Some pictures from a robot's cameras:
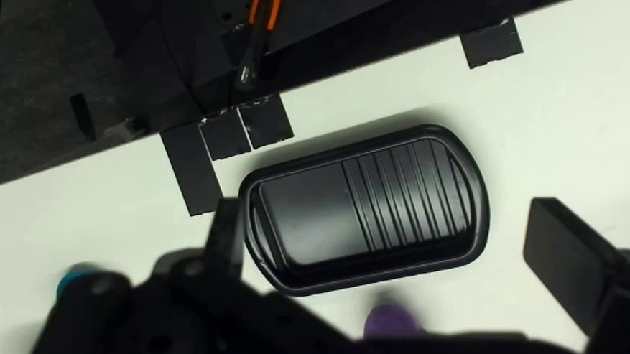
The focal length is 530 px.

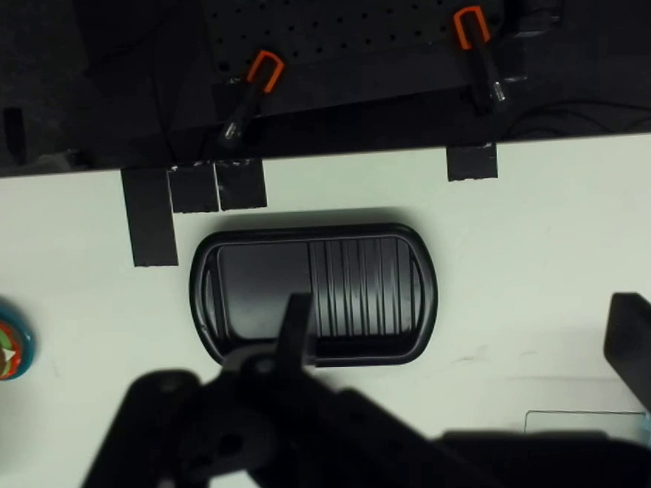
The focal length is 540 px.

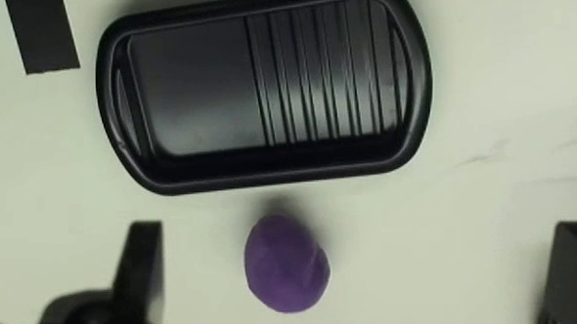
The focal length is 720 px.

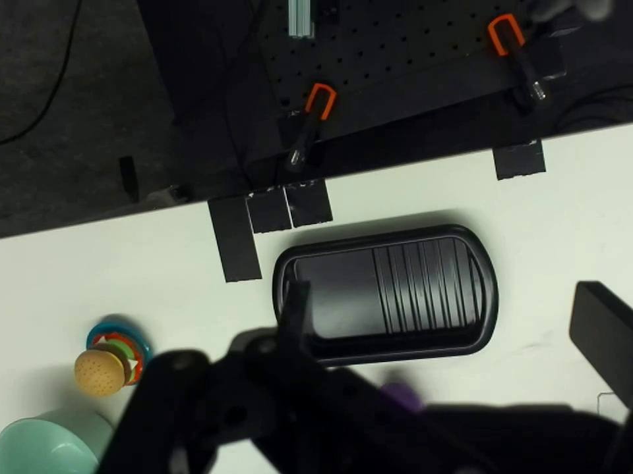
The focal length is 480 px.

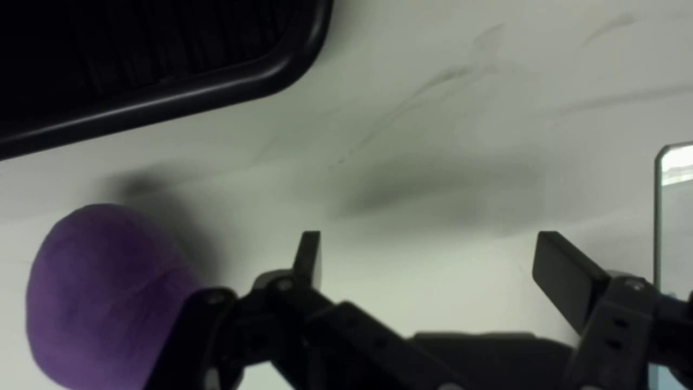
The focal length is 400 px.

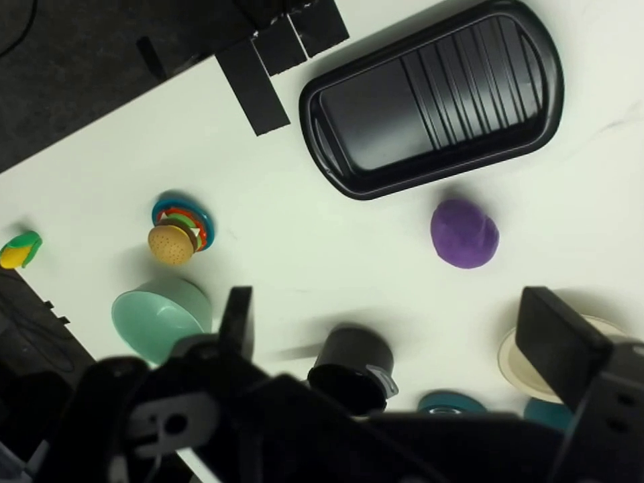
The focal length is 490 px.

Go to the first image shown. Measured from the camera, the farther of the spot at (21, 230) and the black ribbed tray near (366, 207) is the spot at (21, 230).
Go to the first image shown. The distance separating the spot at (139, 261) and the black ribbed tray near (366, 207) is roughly 0.30m.
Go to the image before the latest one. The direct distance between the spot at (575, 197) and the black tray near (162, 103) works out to 0.18m.
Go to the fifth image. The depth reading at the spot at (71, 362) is 0.15m.
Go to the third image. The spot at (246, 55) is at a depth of 0.57m.
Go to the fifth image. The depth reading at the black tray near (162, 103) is 0.15m.
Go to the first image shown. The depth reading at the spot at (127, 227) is 0.65m.
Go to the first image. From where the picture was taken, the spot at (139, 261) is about 0.67m away.
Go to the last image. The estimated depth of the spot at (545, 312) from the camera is 0.15m.
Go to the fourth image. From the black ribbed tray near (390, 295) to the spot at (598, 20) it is 0.36m.
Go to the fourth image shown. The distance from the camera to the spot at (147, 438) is 0.09m.
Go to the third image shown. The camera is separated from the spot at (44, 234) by 0.66m.
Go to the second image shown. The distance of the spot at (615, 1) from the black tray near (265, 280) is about 0.44m.
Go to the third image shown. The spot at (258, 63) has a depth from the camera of 0.57m.
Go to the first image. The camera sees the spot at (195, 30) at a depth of 0.55m.
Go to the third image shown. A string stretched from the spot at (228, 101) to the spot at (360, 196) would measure 0.14m.
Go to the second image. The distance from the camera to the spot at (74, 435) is 0.68m.
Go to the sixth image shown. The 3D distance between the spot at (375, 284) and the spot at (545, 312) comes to 0.56m.
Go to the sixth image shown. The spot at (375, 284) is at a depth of 0.70m.
